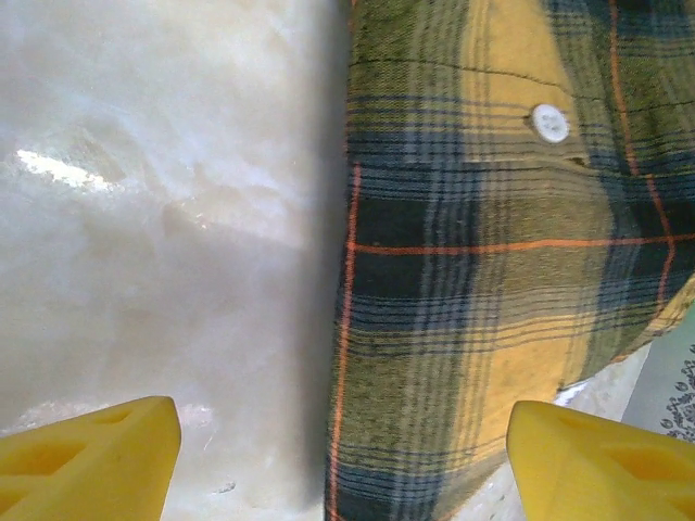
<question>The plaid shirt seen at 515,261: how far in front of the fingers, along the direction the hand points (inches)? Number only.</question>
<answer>1.9</answer>
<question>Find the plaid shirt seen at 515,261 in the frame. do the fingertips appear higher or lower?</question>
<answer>lower</answer>
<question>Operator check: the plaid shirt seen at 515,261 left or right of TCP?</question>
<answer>right</answer>
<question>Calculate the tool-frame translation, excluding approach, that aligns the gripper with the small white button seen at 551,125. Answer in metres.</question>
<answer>0.061 to the right and 0.054 up</answer>
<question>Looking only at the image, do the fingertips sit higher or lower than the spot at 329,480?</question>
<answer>higher</answer>
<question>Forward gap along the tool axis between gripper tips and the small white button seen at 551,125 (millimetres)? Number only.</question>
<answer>63</answer>
